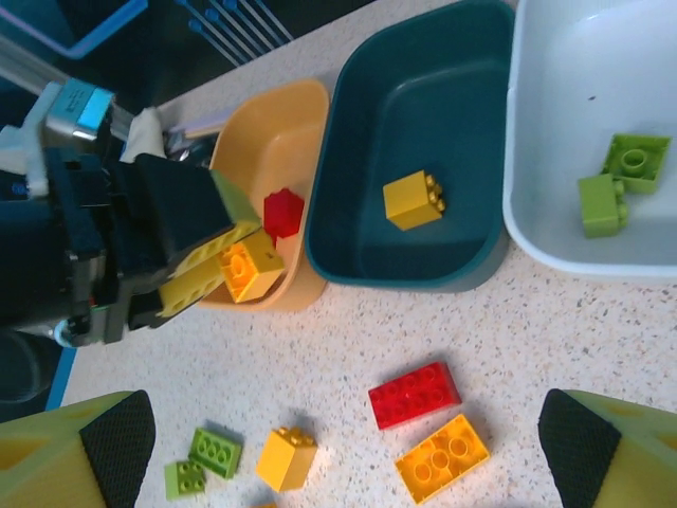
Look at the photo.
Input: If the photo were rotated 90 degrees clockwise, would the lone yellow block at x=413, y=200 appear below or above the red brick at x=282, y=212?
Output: below
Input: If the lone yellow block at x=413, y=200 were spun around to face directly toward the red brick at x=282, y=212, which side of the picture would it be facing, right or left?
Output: left
